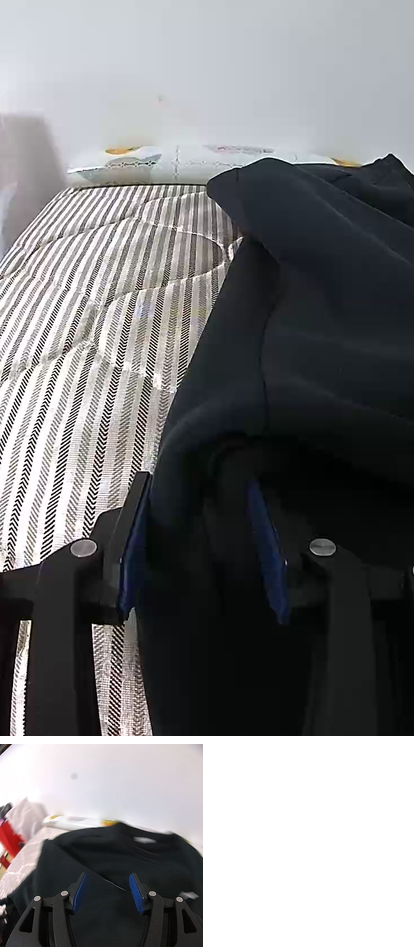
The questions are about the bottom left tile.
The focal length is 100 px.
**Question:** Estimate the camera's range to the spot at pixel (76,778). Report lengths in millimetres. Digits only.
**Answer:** 253

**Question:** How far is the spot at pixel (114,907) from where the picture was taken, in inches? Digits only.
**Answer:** 5.6

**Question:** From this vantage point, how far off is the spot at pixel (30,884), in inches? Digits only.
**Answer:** 6.9

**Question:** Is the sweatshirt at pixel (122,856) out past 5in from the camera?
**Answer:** yes

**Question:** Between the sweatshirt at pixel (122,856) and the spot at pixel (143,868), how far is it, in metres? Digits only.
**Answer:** 0.058

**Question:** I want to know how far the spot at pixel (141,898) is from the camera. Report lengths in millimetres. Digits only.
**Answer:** 66

